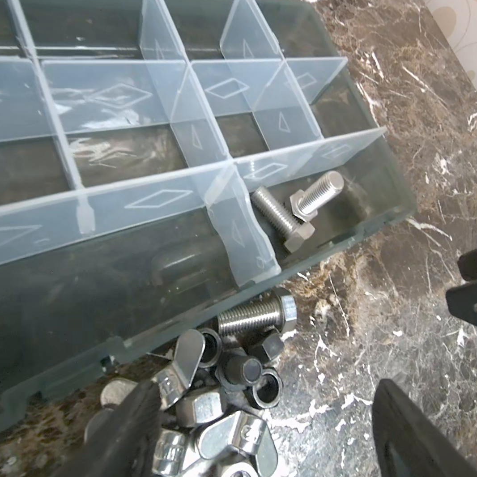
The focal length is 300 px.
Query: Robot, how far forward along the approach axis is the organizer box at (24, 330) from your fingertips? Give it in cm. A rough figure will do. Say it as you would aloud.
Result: five centimetres
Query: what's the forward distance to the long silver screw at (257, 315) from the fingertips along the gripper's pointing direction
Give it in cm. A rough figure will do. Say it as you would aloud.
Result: eight centimetres
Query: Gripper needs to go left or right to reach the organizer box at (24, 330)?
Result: left
